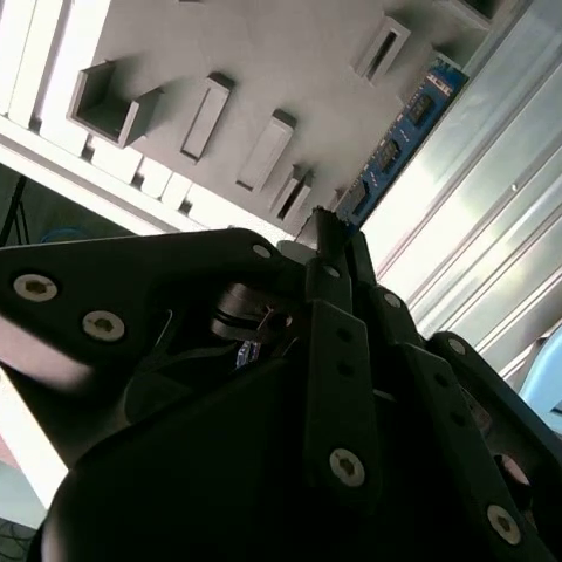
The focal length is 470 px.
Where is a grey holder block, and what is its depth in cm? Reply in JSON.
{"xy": [384, 47], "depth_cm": 26.8}
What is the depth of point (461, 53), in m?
0.286
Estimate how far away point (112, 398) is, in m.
0.074
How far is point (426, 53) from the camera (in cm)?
28.6
